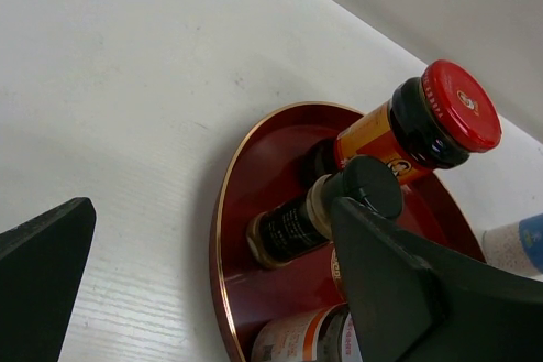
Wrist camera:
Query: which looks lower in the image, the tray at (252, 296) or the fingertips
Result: the tray at (252, 296)
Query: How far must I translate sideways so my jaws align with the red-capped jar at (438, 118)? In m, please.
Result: right: 0.133 meters
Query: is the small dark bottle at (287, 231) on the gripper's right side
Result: yes
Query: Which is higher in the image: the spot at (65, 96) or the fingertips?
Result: the spot at (65, 96)
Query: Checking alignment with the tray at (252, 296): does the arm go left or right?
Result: right
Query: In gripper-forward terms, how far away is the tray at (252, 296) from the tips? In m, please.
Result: approximately 0.029 meters
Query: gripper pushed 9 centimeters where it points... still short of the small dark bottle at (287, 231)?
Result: no
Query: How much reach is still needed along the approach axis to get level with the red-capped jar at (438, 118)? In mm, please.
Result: approximately 100 millimeters
